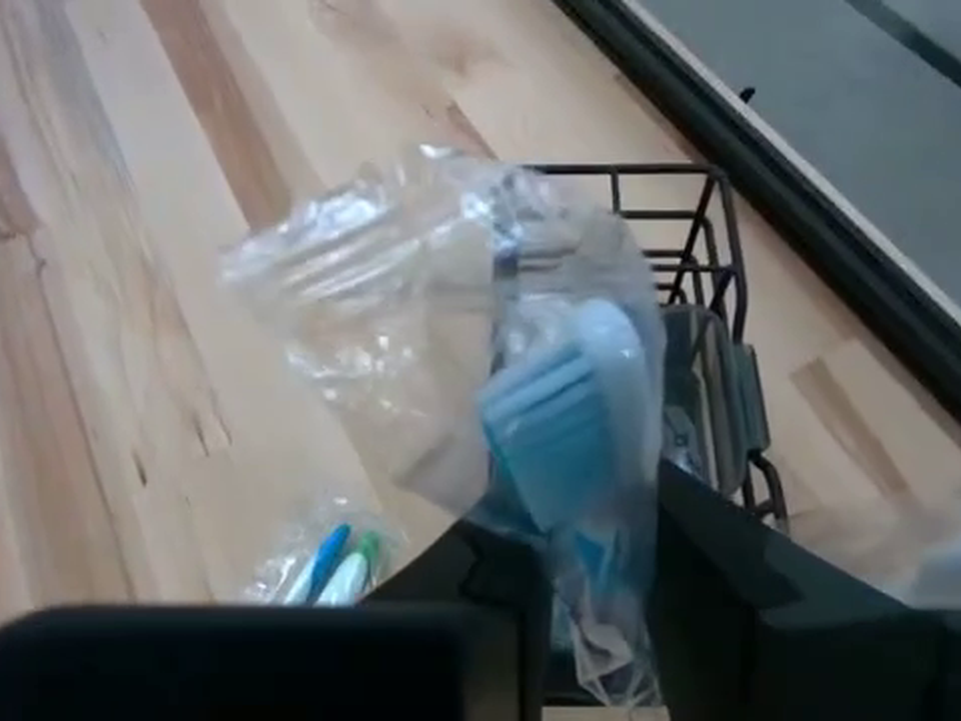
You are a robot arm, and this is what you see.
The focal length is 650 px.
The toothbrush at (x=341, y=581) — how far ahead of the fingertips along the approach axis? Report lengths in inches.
3.9 in
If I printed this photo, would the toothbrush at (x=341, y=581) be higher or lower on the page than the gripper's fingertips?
lower
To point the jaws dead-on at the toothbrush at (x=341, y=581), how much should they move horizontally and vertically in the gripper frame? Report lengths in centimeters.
left 8.1 cm / down 10.4 cm
